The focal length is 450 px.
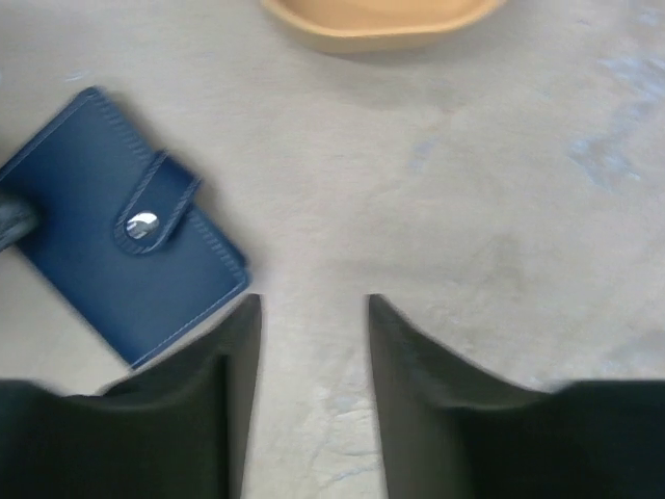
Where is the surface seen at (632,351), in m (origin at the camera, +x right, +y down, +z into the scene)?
(0.153, 0.052, 0.233)

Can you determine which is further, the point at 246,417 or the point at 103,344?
the point at 103,344

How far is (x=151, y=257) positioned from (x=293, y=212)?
6.6cm

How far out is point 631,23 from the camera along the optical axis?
0.195 meters

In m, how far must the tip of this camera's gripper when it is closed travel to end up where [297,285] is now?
0.066

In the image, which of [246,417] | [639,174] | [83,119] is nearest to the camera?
[246,417]

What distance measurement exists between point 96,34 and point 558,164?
0.208 m

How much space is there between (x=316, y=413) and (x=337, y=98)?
0.507 ft

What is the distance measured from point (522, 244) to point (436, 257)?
0.134ft

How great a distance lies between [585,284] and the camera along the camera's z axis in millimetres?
222

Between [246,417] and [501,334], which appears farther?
[501,334]

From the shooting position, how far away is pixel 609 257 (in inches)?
8.64

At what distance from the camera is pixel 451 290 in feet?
0.719

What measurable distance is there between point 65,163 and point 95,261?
0.042 metres

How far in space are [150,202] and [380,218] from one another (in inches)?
3.99

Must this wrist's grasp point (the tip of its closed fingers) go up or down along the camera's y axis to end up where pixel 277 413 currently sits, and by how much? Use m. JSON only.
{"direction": "down", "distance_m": 0.067}

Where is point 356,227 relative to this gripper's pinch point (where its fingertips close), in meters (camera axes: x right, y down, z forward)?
(0.017, -0.028, 0.060)

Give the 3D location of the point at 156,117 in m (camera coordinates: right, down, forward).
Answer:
(-0.076, -0.057, 0.193)

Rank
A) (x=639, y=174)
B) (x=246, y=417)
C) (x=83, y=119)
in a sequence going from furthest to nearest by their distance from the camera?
(x=639, y=174) > (x=83, y=119) > (x=246, y=417)

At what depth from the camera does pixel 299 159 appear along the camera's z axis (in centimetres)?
20.1

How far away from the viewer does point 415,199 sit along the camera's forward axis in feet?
0.682

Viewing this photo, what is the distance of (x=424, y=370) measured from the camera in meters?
0.085

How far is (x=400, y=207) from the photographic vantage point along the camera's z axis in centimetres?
20.8

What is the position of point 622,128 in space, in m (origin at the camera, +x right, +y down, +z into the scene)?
(0.130, -0.054, 0.205)

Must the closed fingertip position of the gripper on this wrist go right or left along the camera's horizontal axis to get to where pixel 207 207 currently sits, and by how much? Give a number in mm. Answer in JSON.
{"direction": "left", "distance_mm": 51}

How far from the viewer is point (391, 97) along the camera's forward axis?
7.74 inches

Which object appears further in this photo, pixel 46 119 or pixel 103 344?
pixel 103 344
